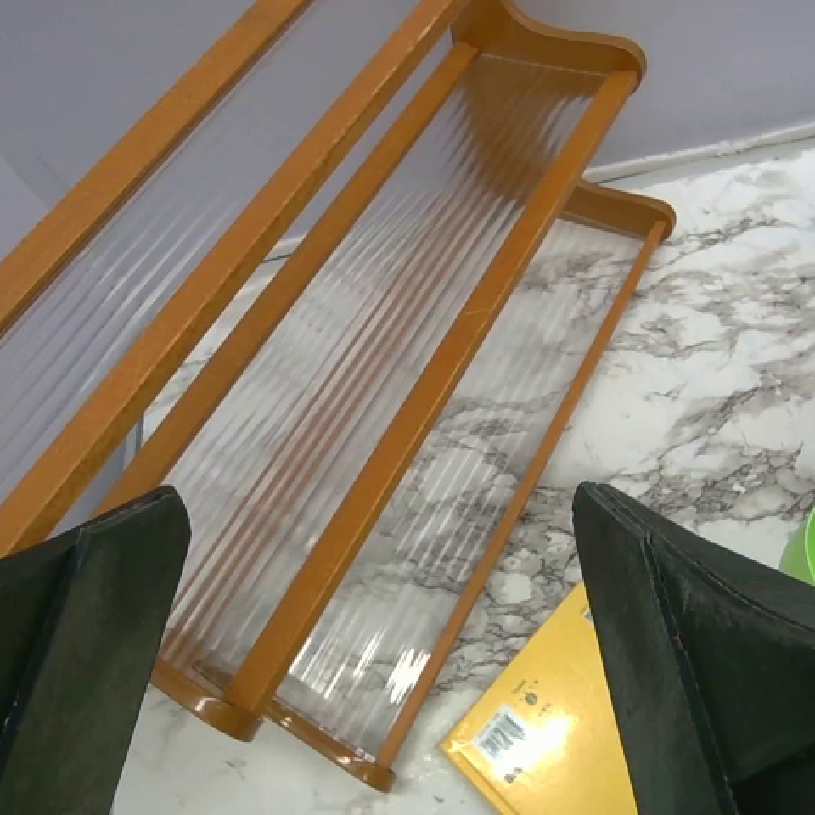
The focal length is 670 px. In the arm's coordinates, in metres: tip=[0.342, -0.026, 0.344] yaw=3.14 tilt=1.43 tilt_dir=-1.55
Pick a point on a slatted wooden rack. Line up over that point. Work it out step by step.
Slatted wooden rack: pixel (291, 445)
Where the gripper would land: (490, 709)
Offset right in the picture ≈ -0.150 m
Offset up in the picture ≈ 0.208 m
Picture right, in the arm's axes = (cos(yaw), sin(yaw)) = (cos(3.14), sin(3.14)) = (-1.000, 0.002)
Picture up, in the arm's axes = (-sin(yaw), cos(yaw)) = (-0.002, -1.000)
Move = offset right * picture right + offset up * picture up = -0.150 * (-1.000, 0.002) + 0.208 * (-0.002, -1.000) = (0.150, -0.208) m
New position = tip + move = (0.342, -0.026) + (0.150, -0.208) = (0.492, -0.234) m
Length of the move = sqrt(0.150^2 + (-0.208)^2) = 0.256 m
Lined up before moving (within 0.02 m)? 0.256 >= 0.02, so no
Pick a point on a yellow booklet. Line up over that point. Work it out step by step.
Yellow booklet: pixel (535, 746)
Where the gripper would land: (490, 709)
Offset right in the picture ≈ 0.026 m
Offset up in the picture ≈ -0.022 m
Picture right, in the arm's axes = (cos(yaw), sin(yaw)) = (cos(3.14), sin(3.14)) = (-1.000, 0.002)
Picture up, in the arm's axes = (-sin(yaw), cos(yaw)) = (-0.002, -1.000)
Move = offset right * picture right + offset up * picture up = 0.026 * (-1.000, 0.002) + (-0.022) * (-0.002, -1.000) = (-0.026, 0.022) m
New position = tip + move = (0.342, -0.026) + (-0.026, 0.022) = (0.316, -0.004) m
Length of the move = sqrt((-0.026)^2 + 0.022^2) = 0.034 m
Lined up before moving (within 0.02 m)? 0.034 >= 0.02, so no
